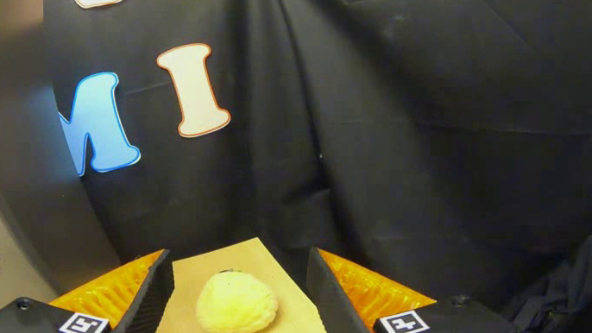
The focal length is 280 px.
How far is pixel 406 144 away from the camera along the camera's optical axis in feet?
2.22

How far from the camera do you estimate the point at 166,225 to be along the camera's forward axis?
2.552 feet

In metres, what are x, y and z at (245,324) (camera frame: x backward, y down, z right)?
(-0.436, 0.342, -0.075)

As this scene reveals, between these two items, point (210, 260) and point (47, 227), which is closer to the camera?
point (47, 227)

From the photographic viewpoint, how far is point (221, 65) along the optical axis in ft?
2.56

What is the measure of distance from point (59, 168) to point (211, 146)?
1.587 ft

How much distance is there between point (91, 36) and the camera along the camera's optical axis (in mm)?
537

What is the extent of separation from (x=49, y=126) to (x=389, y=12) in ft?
2.68

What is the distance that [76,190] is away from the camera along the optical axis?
423mm

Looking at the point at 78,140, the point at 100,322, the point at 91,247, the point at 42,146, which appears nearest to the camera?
the point at 100,322

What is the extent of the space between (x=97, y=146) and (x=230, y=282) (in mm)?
537

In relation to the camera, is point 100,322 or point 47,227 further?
point 47,227

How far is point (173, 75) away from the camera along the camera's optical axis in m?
0.71

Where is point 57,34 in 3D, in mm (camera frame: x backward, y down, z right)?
(-465, -420, -653)

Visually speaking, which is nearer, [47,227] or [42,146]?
[47,227]

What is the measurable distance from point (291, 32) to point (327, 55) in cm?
16.2

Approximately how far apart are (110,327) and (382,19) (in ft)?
2.53

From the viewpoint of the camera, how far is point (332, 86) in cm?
74.7

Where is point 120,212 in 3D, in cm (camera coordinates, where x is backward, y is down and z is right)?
(-68.5, 17.0, -50.9)

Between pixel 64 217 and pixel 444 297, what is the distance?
998mm

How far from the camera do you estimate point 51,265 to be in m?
0.23

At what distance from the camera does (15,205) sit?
0.645ft

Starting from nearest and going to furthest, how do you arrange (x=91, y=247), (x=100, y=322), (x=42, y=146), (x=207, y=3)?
1. (x=100, y=322)
2. (x=42, y=146)
3. (x=91, y=247)
4. (x=207, y=3)
